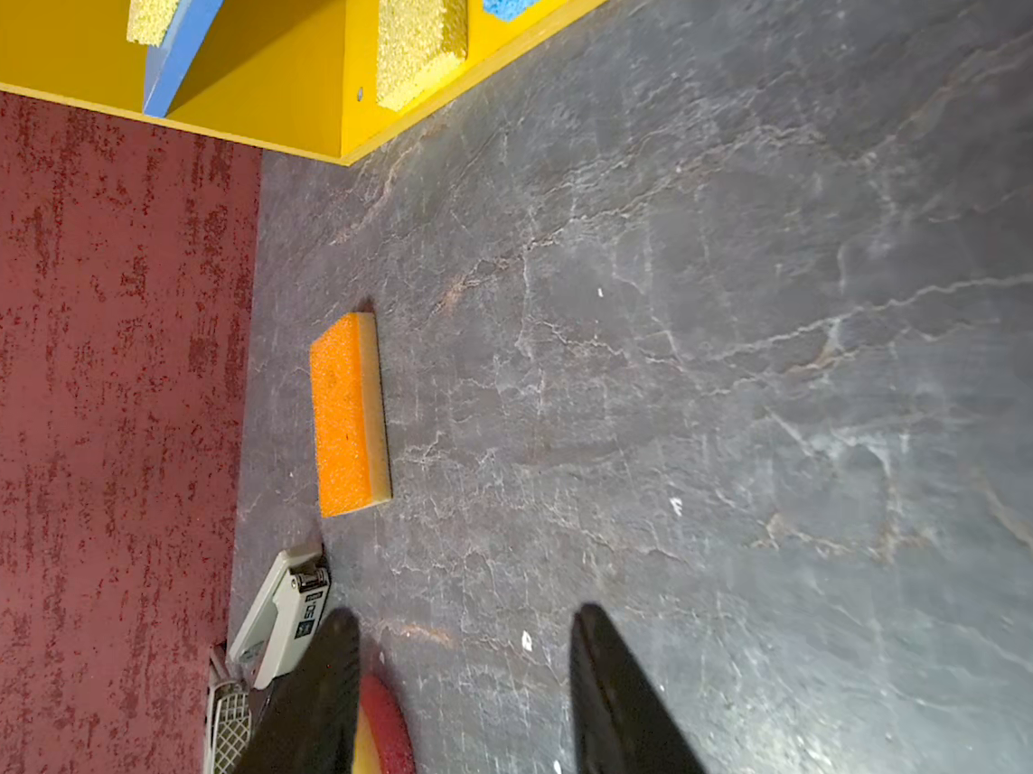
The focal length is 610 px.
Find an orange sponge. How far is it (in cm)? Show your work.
Location: (345, 417)
Endpoints: (339, 320), (357, 509)
Size in the image = sqrt((357 - 339)^2 + (509 - 320)^2) = 190 px
Physical size: about 11.6 cm
Depth = focal length * physical size / size in the image = 610 * 11.6 / 190 = 37.2 cm
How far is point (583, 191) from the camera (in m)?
0.261
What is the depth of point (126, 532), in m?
0.648
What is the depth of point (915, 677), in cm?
15.2
